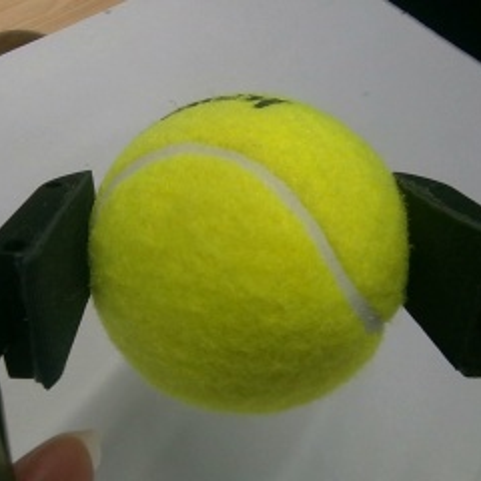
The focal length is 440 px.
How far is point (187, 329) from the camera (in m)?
0.08
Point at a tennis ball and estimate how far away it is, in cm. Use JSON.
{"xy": [249, 235], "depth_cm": 7.8}
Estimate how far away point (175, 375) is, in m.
0.09
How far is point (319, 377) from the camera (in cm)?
8.7
